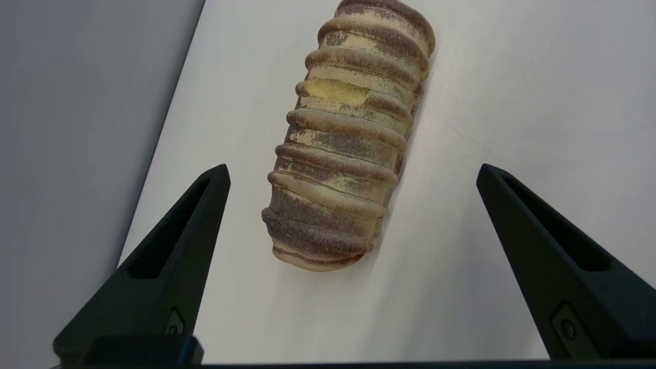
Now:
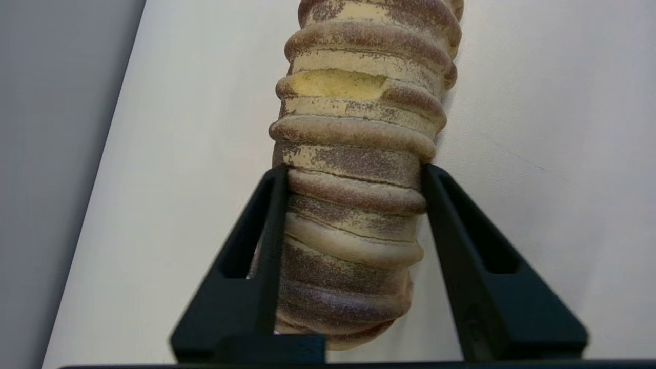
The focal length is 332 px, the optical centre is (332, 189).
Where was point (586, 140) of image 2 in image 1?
[521, 130]
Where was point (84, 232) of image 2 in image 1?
[138, 200]
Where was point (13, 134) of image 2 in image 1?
[102, 117]
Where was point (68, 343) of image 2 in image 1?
hidden
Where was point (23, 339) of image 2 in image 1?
[92, 280]
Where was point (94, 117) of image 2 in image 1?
[153, 108]
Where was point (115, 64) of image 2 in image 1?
[170, 67]
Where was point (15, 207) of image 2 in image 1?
[97, 174]
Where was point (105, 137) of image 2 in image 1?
[159, 124]
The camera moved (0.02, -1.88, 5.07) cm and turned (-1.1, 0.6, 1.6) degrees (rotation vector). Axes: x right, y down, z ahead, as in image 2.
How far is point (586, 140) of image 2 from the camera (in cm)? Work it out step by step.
Same point in image 1: (521, 130)
Lens distortion: small
Corrected for the turn = (521, 130) rotated by (1.1, -0.6, -1.6) degrees = (515, 119)
Disparity in x = 515 - 586 = -71 px
Pixels from centre = 515 - 332 = 183 px
Depth = (focal length * move right - pixels from centre * move ahead) / disparity = (332 * 0.02 - 183 * 5.07) / (-71) = (6.64 - 927.81) / (-71) = -921.17 / (-71) = 13.0 cm
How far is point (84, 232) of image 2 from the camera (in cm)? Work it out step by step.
Same point in image 1: (138, 200)
Lens distortion: small
Corrected for the turn = (138, 200) rotated by (1.1, -0.6, -1.6) degrees = (134, 199)
Disparity in x = 134 - 84 = 50 px
Pixels from centre = 134 - 332 = -198 px
Depth = (focal length * move right - pixels from centre * move ahead) / disparity = (332 * 0.02 - (-198) * 5.07) / 50 = (6.64 - (-1003.86)) / 50 = 1010.5 / 50 = 20.2 cm
